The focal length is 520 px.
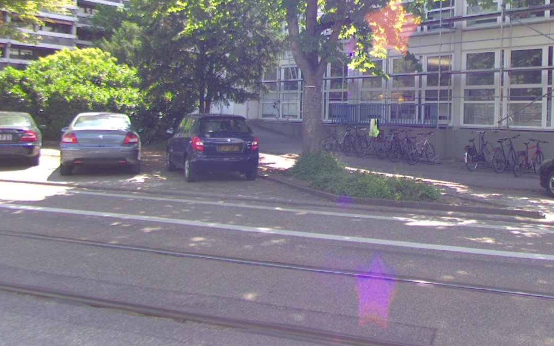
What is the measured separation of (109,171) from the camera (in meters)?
13.5

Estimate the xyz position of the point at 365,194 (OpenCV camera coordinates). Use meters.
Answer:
(1.58, 0.38, 9.20)

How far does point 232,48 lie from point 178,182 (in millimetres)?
7202

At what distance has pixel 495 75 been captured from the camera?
715 inches

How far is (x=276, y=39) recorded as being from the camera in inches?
686

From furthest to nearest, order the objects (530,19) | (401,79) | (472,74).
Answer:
(401,79)
(472,74)
(530,19)

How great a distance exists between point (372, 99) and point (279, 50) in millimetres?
6804

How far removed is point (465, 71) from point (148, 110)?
12.2 m

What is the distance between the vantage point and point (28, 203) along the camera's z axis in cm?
881

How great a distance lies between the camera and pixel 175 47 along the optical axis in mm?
16522

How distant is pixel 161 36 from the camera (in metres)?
16.7

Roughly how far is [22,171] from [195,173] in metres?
4.64

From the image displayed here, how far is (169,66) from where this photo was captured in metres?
18.2

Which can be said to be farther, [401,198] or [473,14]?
[473,14]

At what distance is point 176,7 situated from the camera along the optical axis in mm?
14560

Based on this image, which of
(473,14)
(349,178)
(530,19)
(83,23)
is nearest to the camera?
(349,178)

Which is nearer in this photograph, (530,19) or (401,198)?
(401,198)

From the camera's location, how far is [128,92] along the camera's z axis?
70.6 ft

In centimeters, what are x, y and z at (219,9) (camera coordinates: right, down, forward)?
(-193, -527, 1725)

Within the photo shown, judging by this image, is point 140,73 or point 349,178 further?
point 140,73

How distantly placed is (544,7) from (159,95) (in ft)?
47.0

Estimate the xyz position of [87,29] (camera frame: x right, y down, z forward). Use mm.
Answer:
(-18351, -13603, 52225)

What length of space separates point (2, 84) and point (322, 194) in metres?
18.4
